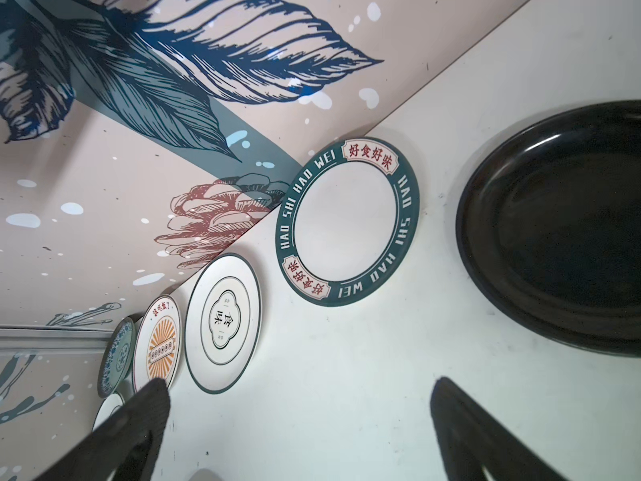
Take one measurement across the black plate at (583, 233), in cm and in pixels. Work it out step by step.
Real span ≈ 14.8 cm
Opposite edges: (570, 109), (570, 345)
Apparent span = 345 - 109 = 236 px
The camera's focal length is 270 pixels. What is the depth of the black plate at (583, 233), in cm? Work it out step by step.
Depth = focal length · real span / apparent span = 270 · 14.8 / 236 = 16.9 cm
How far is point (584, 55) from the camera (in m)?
0.207
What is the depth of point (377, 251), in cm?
27.7
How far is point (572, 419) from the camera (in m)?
0.165
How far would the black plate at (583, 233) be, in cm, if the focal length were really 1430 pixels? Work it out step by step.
Depth = focal length · real span / apparent span = 1430 · 14.8 / 236 = 89.7 cm
